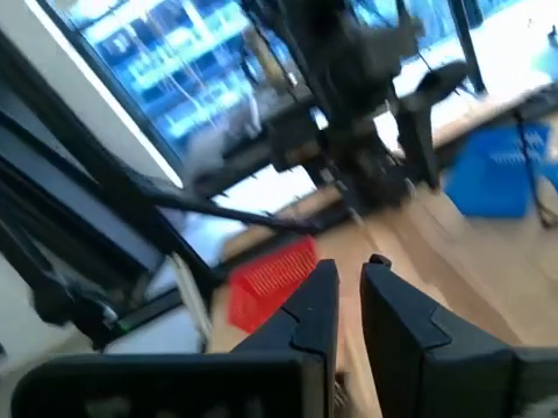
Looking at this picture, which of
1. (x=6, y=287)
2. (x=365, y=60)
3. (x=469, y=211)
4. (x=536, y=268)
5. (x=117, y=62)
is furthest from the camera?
(x=117, y=62)

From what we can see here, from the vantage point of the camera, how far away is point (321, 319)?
68mm

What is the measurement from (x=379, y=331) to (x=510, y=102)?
0.76 meters

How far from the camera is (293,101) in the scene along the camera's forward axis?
0.45 metres

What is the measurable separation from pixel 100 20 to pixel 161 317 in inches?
119.19

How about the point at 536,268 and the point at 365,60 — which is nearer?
the point at 365,60

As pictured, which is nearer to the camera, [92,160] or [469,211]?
[469,211]

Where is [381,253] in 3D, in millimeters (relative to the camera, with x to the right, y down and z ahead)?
(158, 68, 566)

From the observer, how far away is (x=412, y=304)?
73mm

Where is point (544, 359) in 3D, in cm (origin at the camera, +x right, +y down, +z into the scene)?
(2.5, 1.4, 3.3)

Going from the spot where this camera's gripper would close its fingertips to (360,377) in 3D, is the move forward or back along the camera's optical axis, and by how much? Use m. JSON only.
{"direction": "forward", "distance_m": 0.316}

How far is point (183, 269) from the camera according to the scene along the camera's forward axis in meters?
0.70

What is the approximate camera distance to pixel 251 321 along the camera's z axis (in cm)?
57.2

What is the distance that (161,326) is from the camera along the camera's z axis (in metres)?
0.75

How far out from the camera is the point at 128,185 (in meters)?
0.64

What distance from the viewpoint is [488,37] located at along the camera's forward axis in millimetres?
3043

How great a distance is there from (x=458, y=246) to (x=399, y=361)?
18.88 inches

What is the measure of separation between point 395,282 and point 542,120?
692 millimetres

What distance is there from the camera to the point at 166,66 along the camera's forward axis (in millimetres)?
3188

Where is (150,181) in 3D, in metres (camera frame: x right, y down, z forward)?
(-0.220, -0.047, 0.674)

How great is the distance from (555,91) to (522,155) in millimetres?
203

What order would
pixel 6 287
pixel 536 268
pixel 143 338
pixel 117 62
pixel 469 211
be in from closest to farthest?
1. pixel 536 268
2. pixel 469 211
3. pixel 143 338
4. pixel 6 287
5. pixel 117 62

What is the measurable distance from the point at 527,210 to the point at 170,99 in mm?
3235

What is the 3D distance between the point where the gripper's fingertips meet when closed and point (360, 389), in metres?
0.36

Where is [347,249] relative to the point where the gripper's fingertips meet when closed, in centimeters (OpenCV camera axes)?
(9.3, 4.8, 51.4)

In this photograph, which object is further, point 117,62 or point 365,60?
point 117,62

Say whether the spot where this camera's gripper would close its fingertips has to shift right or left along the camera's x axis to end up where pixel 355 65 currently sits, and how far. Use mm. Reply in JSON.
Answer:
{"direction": "right", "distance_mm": 44}
